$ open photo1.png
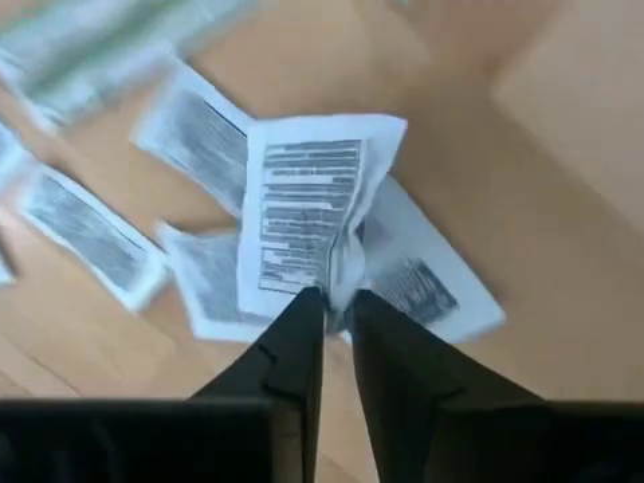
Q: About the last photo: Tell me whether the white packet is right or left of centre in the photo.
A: left
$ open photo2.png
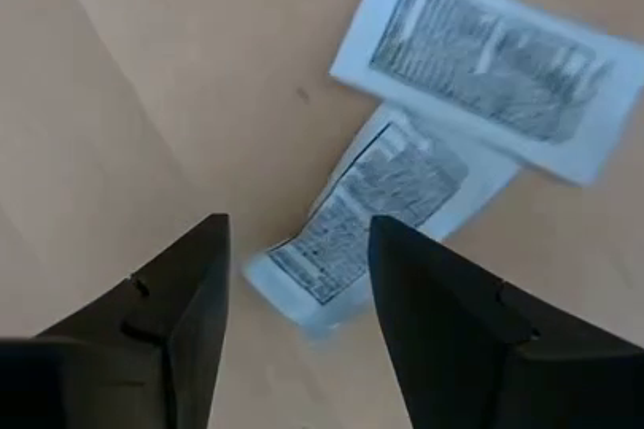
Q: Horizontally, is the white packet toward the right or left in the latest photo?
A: right
